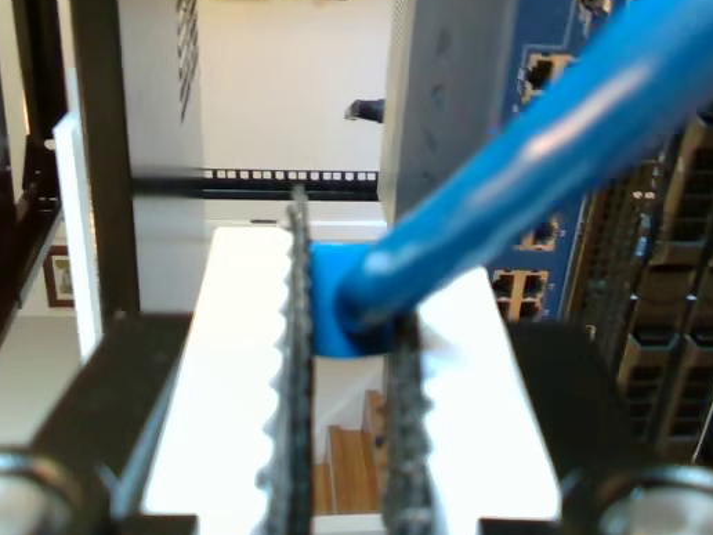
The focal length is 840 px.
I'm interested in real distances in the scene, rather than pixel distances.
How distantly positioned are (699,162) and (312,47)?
279.7 centimetres

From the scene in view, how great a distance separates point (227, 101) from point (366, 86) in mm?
508

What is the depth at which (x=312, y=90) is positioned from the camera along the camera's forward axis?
304.4 centimetres

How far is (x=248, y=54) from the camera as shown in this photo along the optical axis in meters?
2.998

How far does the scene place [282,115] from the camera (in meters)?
3.025

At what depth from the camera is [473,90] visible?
16.29 inches

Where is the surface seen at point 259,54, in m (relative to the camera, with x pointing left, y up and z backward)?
(0.343, 0.751, -3.008)

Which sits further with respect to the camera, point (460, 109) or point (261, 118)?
point (261, 118)

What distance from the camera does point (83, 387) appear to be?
82 mm

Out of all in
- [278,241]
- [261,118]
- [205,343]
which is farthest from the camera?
[261,118]

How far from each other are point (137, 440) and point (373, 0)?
3209 millimetres

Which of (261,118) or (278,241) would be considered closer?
(278,241)

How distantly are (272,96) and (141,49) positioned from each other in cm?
267.9

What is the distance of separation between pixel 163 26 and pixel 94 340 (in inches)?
7.18

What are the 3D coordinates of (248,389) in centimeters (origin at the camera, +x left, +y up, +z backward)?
(1.1, -1.2, -8.2)

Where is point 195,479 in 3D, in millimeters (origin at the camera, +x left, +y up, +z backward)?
(13, -18, -71)

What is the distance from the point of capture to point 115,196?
35.9 centimetres

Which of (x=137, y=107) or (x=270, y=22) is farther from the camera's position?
(x=270, y=22)

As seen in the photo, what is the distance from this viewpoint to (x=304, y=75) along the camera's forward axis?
304.0 centimetres

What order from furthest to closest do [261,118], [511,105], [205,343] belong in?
[261,118] > [511,105] > [205,343]

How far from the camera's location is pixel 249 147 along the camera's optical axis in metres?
3.016

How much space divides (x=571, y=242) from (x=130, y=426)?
34.7 centimetres

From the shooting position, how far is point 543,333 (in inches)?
3.74
